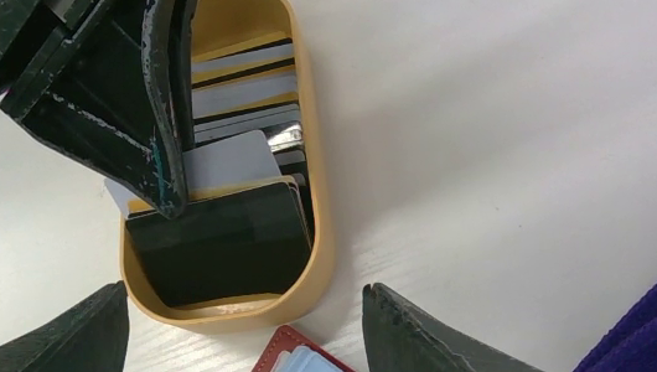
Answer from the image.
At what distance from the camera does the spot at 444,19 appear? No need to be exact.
Around 32 centimeters.

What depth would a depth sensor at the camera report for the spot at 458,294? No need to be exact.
Around 26 centimeters.

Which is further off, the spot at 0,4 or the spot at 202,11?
The spot at 202,11.

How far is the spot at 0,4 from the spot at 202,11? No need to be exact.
Around 16 centimeters.

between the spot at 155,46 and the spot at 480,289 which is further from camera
The spot at 480,289.

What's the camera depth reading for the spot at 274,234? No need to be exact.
Around 25 centimeters.

